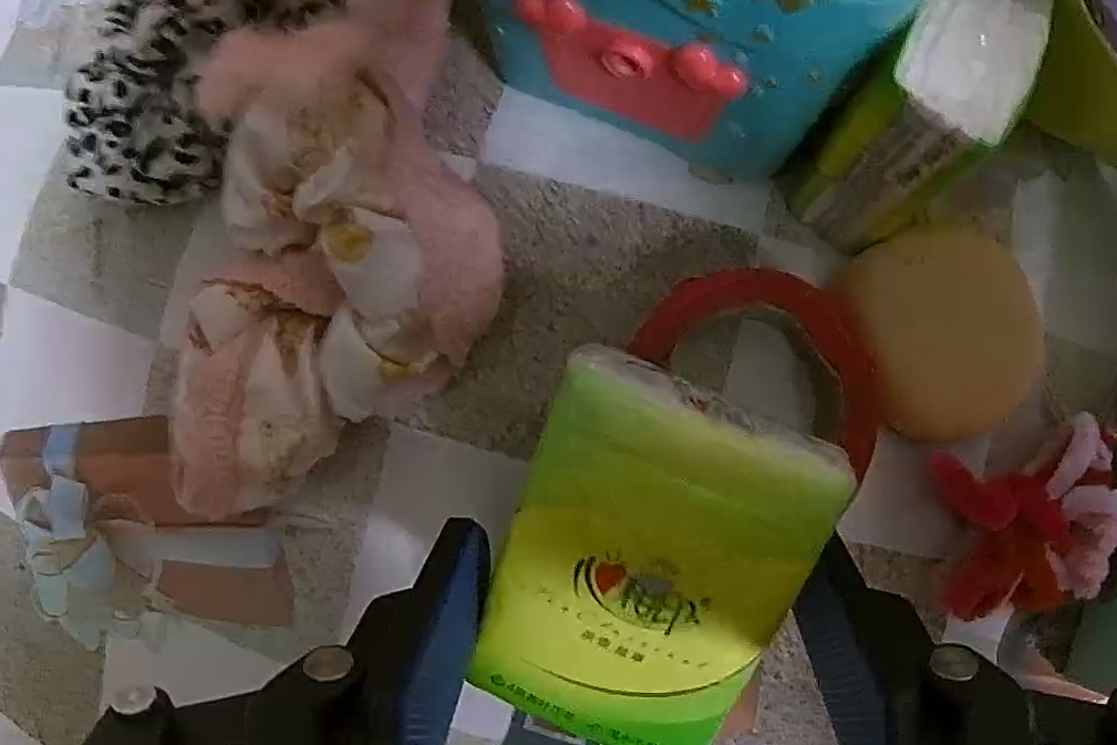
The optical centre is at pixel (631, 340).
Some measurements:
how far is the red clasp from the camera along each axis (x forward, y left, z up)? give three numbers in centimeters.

(11.5, 0.0, 5.2)

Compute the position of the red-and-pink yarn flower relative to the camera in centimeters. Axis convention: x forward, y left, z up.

(12.3, -8.7, -3.5)

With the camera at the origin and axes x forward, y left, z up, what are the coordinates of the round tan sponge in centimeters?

(13.5, -6.8, 0.5)

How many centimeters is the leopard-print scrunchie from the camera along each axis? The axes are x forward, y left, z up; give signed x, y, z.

(11.7, 10.7, 5.7)

